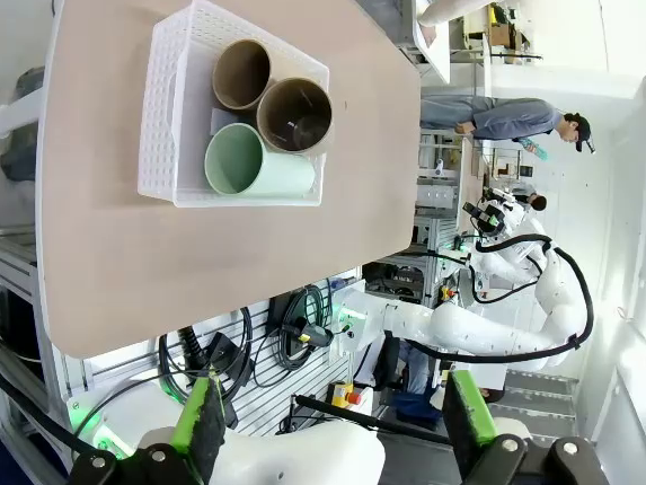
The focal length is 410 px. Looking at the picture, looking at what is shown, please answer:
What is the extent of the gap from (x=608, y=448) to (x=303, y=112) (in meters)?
5.074

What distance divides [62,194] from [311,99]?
290 mm

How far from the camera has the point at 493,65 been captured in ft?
14.215

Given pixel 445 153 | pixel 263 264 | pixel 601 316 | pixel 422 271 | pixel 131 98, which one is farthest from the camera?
pixel 601 316

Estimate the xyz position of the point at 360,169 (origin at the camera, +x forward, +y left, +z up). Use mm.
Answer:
(890, -82, 161)

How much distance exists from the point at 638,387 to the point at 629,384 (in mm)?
243

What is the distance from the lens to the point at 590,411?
13.981 ft

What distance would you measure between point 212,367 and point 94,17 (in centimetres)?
60.2

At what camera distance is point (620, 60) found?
355.7cm

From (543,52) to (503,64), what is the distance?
55.4cm

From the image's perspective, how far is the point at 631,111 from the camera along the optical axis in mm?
3777

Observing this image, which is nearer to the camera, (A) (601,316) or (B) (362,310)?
(B) (362,310)

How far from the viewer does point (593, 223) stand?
4.492 metres

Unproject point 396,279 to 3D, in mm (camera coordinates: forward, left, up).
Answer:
(2852, -519, -258)

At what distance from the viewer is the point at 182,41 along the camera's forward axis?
35.3cm

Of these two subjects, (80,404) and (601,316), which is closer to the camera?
(80,404)

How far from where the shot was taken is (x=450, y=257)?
99.43 inches

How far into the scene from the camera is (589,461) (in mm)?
75

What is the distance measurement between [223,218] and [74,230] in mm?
217

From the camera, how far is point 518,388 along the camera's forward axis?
5.039m

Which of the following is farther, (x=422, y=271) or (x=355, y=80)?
(x=422, y=271)

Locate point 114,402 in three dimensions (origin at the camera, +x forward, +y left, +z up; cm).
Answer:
(52.0, 31.1, -23.4)

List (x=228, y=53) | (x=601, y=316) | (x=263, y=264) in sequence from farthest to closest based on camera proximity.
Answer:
1. (x=601, y=316)
2. (x=263, y=264)
3. (x=228, y=53)
